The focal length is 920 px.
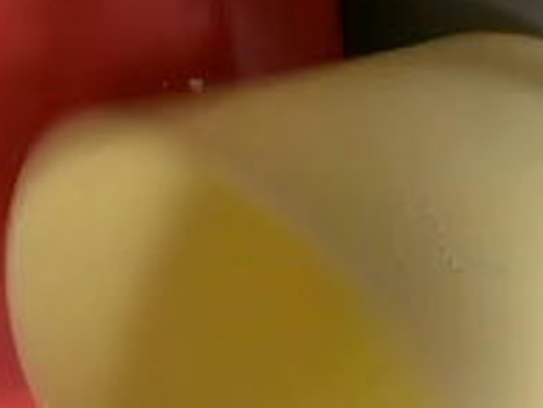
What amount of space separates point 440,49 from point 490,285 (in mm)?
50

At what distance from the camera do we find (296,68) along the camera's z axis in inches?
7.34

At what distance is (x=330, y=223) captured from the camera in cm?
11.1

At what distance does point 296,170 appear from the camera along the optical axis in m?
0.115

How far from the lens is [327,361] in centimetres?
11.0

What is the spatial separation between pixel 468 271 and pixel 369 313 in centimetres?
1.5

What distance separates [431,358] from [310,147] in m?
0.029

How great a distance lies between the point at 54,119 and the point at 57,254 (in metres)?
0.032

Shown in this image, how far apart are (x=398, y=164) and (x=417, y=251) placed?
0.49 inches

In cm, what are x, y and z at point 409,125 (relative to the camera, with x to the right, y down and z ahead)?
(1.7, -1.0, 12.6)

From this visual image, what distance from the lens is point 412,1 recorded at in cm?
18.2

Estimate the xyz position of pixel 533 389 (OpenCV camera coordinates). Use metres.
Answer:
(0.029, 0.021, 0.118)

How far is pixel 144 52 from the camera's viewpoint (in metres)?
0.163

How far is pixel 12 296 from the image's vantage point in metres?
0.146

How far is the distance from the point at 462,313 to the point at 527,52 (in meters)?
0.059

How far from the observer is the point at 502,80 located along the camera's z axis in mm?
143

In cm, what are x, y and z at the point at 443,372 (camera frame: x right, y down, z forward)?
(1.8, 1.8, 10.9)

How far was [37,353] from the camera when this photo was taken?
13.8 centimetres
